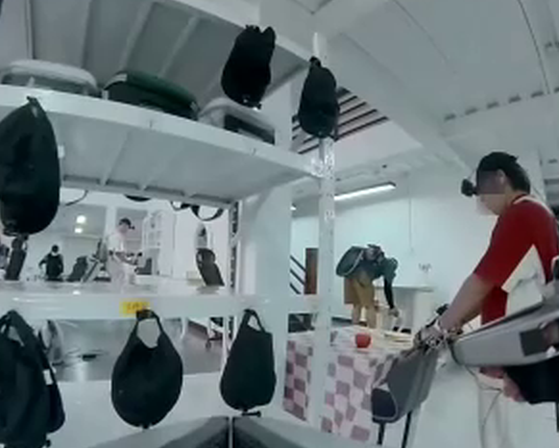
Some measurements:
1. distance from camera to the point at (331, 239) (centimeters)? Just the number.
94.3
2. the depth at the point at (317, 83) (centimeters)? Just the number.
93.7
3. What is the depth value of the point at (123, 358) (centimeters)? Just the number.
47.6
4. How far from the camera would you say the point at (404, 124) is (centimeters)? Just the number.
294.8
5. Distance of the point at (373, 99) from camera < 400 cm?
yes
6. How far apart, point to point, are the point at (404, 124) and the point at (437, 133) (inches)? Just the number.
20.8
